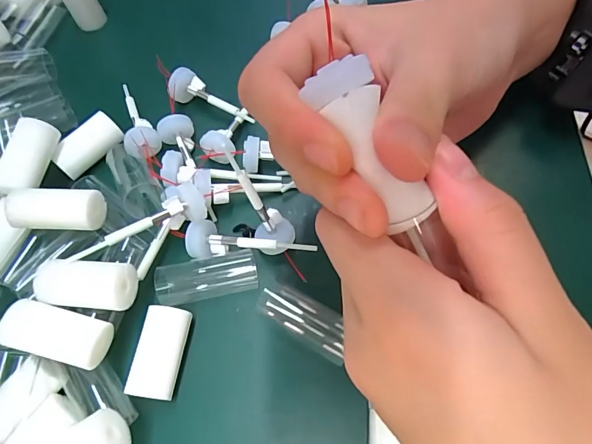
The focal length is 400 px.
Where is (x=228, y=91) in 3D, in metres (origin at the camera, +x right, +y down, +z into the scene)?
(-0.086, -0.166, 0.518)

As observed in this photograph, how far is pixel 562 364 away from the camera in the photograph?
0.310 feet

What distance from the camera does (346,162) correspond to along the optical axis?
0.348 ft

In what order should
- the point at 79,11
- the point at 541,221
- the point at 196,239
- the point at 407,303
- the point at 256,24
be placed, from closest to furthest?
1. the point at 407,303
2. the point at 196,239
3. the point at 541,221
4. the point at 79,11
5. the point at 256,24

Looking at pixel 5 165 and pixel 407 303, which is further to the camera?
pixel 5 165

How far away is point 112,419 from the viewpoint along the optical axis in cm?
16.0

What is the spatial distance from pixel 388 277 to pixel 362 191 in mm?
23

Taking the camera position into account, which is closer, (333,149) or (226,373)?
(333,149)

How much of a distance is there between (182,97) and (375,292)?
20.5cm

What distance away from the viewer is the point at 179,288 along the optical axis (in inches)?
7.90

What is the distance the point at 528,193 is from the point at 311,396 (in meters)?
0.17

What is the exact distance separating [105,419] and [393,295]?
0.13 metres

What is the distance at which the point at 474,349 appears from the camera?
0.09 m

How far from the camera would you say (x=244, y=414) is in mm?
189

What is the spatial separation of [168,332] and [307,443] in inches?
3.21

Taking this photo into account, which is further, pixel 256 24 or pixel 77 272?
pixel 256 24

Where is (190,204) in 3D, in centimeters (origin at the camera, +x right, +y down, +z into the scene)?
(-5.2, -0.9, 20.1)

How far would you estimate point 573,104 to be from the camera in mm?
223

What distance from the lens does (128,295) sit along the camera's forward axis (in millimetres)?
181

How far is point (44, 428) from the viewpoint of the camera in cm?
17.5

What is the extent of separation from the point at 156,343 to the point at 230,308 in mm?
39

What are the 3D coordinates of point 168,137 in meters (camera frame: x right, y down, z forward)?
(-0.076, -0.050, 0.243)

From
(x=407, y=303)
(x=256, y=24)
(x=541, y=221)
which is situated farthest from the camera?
(x=256, y=24)
